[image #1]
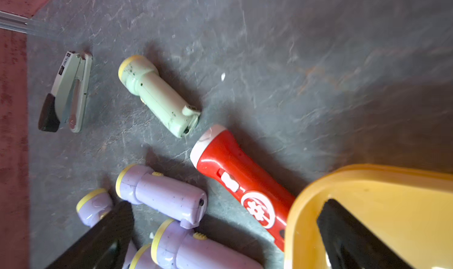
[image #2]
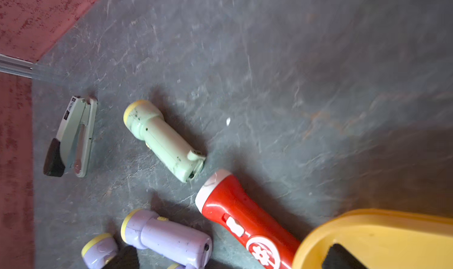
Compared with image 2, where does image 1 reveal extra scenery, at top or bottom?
bottom

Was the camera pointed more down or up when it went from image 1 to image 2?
up

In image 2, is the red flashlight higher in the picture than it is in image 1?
no

